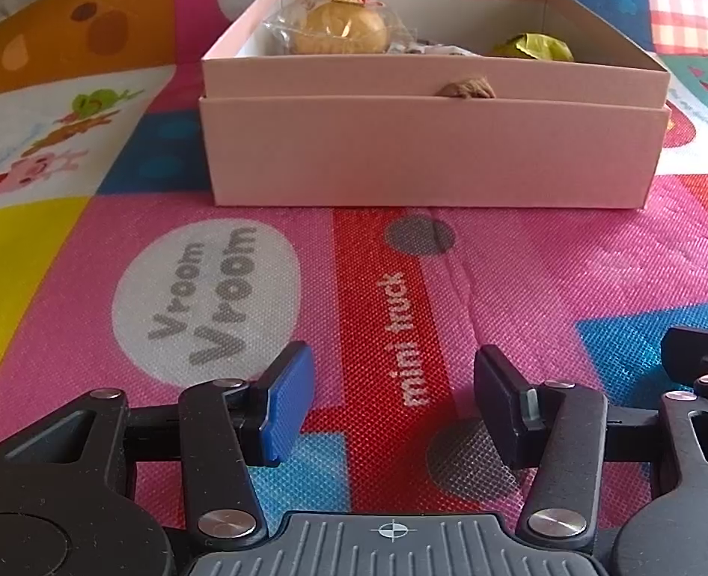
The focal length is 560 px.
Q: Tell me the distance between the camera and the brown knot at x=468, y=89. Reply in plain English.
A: Its depth is about 20.1 cm.
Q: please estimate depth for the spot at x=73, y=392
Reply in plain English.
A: 16.0 cm from the camera.
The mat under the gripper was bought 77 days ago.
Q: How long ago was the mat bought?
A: 77 days ago
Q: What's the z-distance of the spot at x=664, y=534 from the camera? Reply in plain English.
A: That's 5.6 cm.
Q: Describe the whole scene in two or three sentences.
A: A dark two-fingered gripper reaches in over a brightly patterned mat with printed words and cartoon pictures. Beyond it sits an open pink box holding a round tan item in clear wrapping and something yellow-green.
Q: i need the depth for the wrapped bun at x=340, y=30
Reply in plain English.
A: Close to 29.0 cm.
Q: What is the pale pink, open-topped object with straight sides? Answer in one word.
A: Box
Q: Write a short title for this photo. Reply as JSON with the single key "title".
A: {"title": "Gripper Facing a Pink Container on a Bright Mat"}
